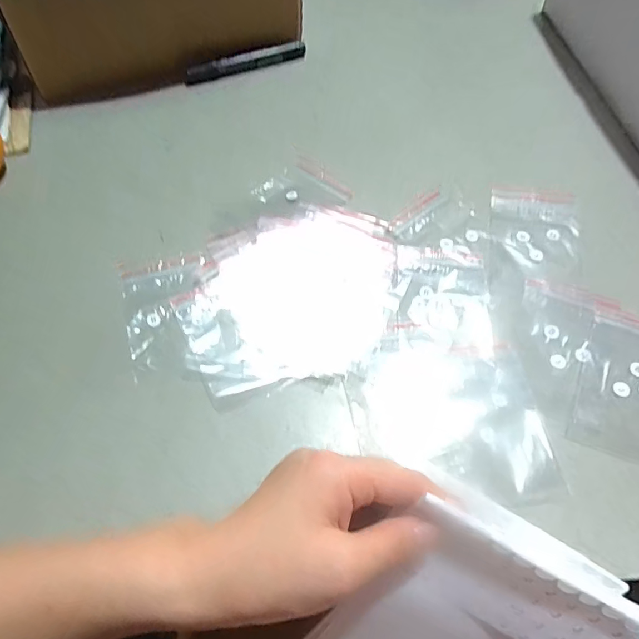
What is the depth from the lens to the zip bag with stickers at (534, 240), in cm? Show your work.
Edge pixels: (488, 235), (580, 235)
Real size across the view ≈ 7.6 cm
Size in pixels = 580 - 488 = 92 px
Focal length ≈ 440 px
Distance = focal length * real size / size in pixels = 440 * 7.6 / 92 = 36.3 cm
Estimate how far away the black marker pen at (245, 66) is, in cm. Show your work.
Edge pixels: (184, 78), (305, 47)
Real size across the view ≈ 13.3 cm
Size in pixels = sqrt((305 - 184)^2 + (78 - 47)^2) = 125 px
Distance = focal length * real size / size in pixels = 440 * 13.3 / 125 = 46.8 cm
